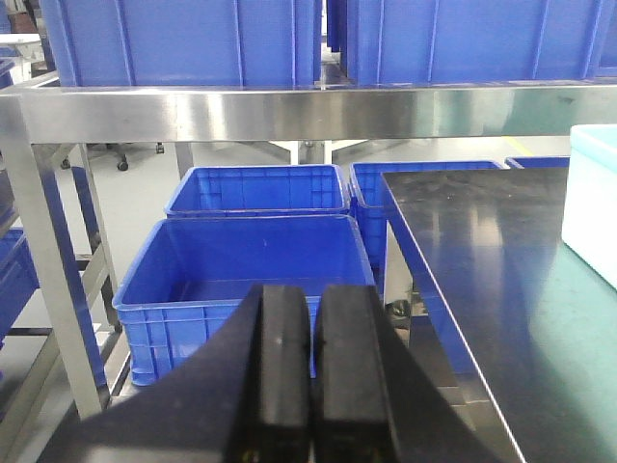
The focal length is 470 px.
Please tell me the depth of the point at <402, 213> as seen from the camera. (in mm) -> Somewhere near 493 millimeters.
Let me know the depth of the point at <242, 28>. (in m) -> Looks like 0.568 meters.
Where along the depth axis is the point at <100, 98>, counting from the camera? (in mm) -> 552 millimeters or so.
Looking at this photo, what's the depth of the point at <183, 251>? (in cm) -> The point at <183, 251> sits about 103.9 centimeters away.
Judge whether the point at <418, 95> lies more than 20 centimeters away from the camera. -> Yes.
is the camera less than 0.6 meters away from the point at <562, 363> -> Yes.
